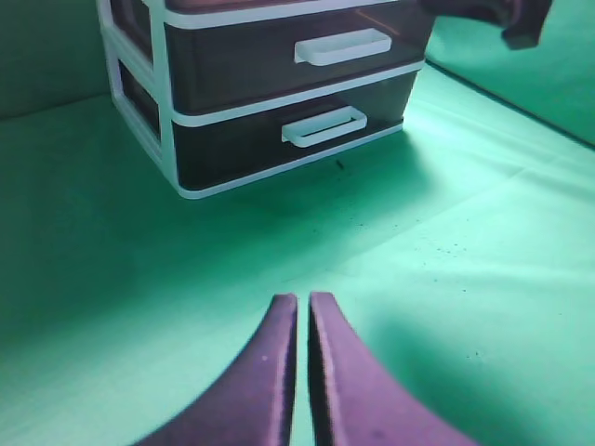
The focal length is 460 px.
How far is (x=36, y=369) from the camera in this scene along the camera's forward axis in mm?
340

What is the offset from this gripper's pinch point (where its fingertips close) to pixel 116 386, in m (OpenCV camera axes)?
(-0.135, 0.100, 0.218)

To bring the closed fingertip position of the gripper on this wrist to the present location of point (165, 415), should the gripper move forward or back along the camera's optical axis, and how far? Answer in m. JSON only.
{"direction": "forward", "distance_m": 0.207}

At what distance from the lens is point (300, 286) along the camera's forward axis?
16.69 inches

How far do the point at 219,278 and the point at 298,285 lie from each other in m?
0.073

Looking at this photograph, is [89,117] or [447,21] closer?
[89,117]

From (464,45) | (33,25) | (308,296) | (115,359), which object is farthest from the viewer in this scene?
(464,45)

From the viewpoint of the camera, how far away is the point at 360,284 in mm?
433

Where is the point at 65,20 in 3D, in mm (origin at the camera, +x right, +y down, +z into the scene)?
(-264, -213, 526)

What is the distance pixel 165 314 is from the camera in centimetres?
38.6

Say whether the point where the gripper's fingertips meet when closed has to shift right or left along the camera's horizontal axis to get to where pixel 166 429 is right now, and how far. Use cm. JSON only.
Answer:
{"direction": "left", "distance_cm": 2.0}

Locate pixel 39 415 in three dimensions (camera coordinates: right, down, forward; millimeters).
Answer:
(-178, 143, 317)

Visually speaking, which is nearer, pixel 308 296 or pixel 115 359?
pixel 115 359

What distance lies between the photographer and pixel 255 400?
7.2 centimetres

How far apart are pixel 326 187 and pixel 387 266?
0.410ft

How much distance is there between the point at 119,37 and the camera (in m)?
0.496

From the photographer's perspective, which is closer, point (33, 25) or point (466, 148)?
point (33, 25)

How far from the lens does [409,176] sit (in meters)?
0.565

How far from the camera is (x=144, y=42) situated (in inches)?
17.74

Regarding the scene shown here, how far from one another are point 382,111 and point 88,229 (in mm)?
370

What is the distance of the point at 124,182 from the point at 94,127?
109 millimetres

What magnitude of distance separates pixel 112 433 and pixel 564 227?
0.500m

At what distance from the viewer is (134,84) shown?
52.2 cm

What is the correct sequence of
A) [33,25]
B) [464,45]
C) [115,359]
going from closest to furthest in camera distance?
[115,359] < [33,25] < [464,45]

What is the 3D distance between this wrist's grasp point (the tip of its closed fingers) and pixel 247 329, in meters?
0.277

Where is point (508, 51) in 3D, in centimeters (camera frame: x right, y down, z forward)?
(31.5, -23.4, 69.0)

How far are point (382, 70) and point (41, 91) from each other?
16.10 inches
